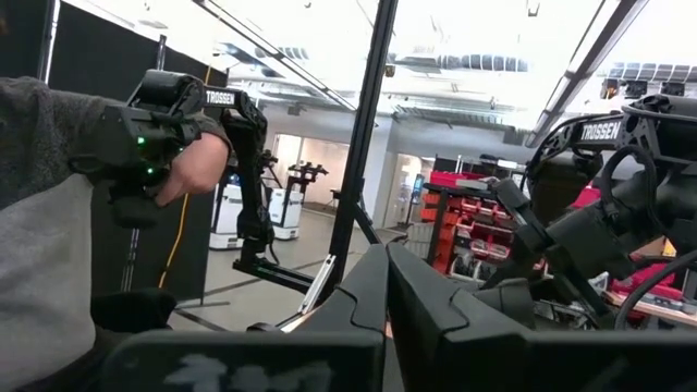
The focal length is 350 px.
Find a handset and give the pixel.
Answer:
(164,121)

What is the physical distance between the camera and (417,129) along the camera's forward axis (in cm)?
498.1

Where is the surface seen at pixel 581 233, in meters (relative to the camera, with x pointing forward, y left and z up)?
(0.312, -0.206, -0.034)

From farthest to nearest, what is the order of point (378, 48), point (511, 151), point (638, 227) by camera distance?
point (511, 151), point (378, 48), point (638, 227)

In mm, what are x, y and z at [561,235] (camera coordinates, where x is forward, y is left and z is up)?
(327, -197, -37)

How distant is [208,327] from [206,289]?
0.640m

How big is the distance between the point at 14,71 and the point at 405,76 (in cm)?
387.5

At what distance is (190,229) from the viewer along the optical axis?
7.513 feet

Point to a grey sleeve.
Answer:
[49,139]

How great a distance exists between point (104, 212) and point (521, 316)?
2138 millimetres

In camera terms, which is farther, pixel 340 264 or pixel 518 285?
pixel 340 264

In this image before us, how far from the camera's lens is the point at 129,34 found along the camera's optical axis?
1845 millimetres

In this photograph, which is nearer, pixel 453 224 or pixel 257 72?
pixel 453 224

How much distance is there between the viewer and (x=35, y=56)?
5.080ft

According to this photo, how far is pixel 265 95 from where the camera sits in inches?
200.96

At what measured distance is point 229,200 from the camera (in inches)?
142.60

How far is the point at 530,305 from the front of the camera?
32.7cm

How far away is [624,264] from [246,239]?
0.787 m

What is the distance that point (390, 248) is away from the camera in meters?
0.099
